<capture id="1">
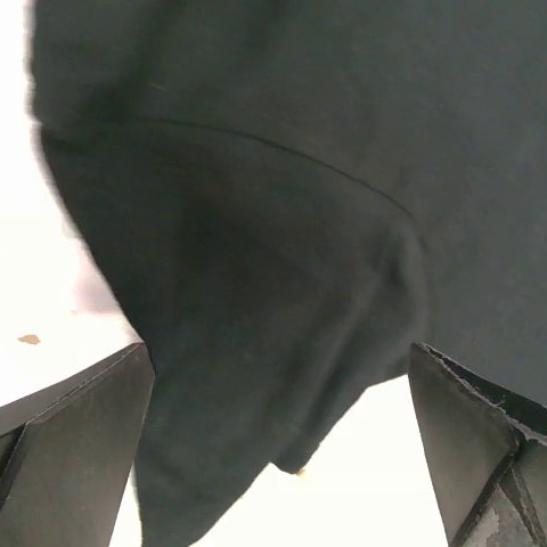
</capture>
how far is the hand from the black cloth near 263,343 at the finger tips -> 4.3 cm
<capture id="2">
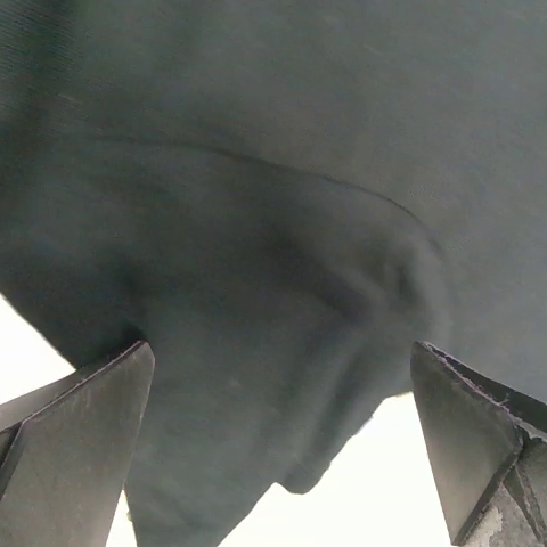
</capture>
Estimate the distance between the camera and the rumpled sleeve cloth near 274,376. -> 17.3 cm
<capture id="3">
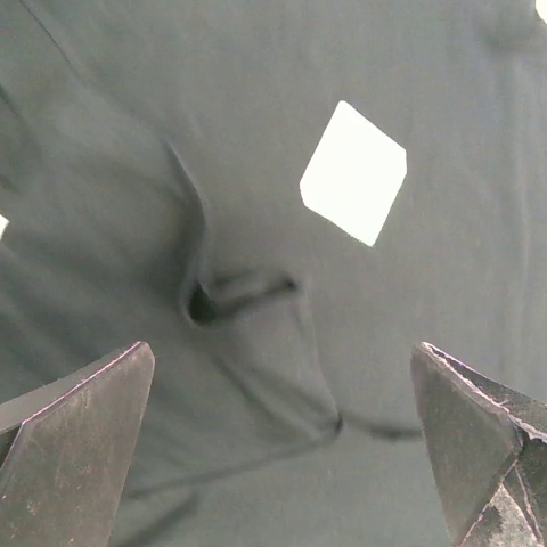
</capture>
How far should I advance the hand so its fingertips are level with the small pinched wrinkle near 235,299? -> 5.5 cm
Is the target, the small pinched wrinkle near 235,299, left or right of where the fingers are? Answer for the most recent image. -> left
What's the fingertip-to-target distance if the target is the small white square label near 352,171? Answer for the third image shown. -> 12.2 cm
